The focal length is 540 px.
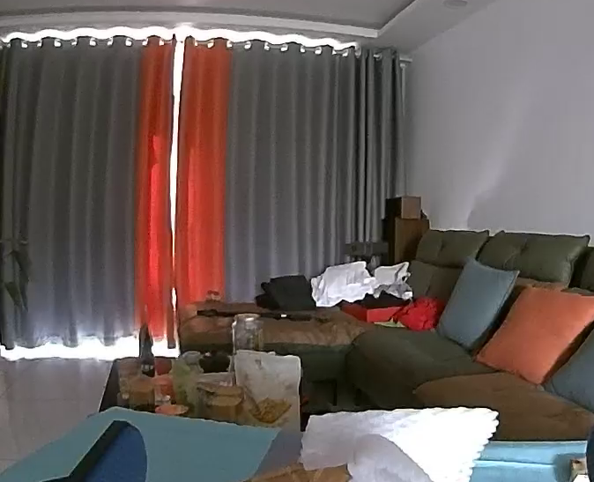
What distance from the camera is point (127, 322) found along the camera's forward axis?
148.37 inches

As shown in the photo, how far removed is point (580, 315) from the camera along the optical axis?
174.0cm

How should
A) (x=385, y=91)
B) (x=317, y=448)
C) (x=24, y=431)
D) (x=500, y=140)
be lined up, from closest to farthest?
(x=317, y=448) < (x=24, y=431) < (x=500, y=140) < (x=385, y=91)

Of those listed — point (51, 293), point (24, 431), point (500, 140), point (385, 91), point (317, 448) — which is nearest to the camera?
point (317, 448)

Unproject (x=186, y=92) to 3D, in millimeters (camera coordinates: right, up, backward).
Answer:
(-825, 1083, -3829)

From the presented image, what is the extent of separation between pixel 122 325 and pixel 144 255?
0.53 metres

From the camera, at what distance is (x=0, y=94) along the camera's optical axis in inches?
136.91

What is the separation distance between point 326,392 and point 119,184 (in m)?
2.20

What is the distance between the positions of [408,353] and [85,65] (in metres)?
3.08

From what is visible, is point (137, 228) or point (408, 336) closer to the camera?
point (408, 336)

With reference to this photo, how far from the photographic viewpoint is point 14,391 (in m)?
2.79

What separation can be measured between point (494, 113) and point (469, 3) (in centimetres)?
77.6

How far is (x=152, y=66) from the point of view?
148.13 inches

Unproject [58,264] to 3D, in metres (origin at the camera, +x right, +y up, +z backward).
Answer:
(-1.731, -0.148, -3.657)

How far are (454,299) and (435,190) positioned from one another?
1.39 m

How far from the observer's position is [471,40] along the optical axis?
327.0 centimetres

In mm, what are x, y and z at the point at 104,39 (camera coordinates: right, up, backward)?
(-1462, 1503, -3677)

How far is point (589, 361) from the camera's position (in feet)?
5.02

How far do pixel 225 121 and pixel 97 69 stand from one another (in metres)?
1.05

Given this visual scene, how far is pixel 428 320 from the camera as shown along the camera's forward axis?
264.8 cm

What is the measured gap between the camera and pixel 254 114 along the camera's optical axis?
3.94 metres

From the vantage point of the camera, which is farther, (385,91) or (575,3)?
(385,91)

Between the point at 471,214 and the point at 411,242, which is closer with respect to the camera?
the point at 471,214
